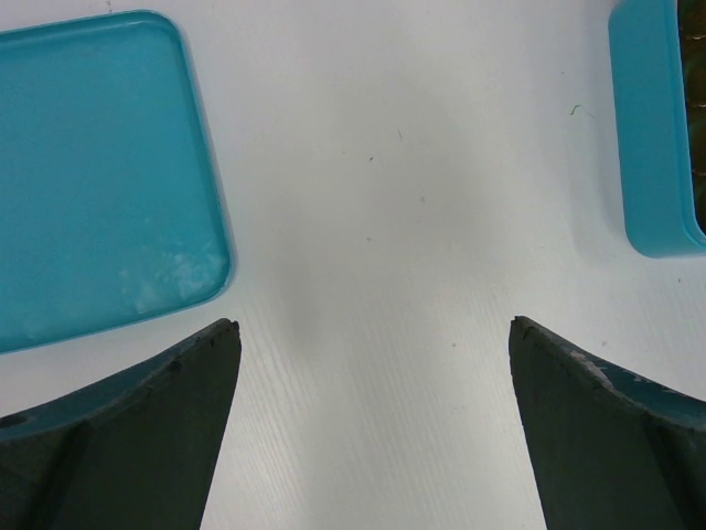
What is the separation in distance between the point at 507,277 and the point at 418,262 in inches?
2.36

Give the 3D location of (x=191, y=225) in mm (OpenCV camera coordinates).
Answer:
(-100, -24, 303)

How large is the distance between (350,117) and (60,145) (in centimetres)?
18.1

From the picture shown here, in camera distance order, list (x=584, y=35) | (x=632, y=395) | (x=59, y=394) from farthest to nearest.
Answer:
(x=584, y=35) > (x=59, y=394) > (x=632, y=395)

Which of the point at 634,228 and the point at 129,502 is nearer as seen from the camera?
the point at 129,502

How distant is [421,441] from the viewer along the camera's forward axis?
300 millimetres

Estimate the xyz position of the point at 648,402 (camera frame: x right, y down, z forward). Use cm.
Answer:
(5.0, 2.3, 7.8)

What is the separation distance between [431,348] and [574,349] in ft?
0.64

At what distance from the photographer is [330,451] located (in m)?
0.30

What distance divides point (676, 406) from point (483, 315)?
0.23 meters

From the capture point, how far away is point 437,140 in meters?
0.31

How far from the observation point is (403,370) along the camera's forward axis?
30.2 cm

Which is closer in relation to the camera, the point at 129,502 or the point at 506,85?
the point at 129,502

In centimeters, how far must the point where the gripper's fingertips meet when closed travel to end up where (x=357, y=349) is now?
15.7

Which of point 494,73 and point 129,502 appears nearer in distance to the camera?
point 129,502

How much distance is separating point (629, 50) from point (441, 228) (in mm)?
167

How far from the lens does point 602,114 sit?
31.6cm

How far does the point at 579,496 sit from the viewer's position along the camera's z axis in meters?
0.09

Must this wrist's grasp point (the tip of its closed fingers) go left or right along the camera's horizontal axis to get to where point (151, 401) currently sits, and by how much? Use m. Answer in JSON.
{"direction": "left", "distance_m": 0.045}

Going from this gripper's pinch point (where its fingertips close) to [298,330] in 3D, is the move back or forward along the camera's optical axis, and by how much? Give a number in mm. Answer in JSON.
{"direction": "forward", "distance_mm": 153}

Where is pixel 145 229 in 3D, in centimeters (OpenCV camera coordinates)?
(-12.8, -2.2, 30.2)

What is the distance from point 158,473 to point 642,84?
1.076 ft

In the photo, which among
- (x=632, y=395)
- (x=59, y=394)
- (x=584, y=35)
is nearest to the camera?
(x=632, y=395)

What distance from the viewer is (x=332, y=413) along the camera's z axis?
0.30 meters

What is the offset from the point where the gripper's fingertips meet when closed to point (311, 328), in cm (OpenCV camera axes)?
(-3.2, 2.1, 15.4)

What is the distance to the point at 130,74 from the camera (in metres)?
0.31

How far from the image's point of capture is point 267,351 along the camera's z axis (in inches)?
11.86
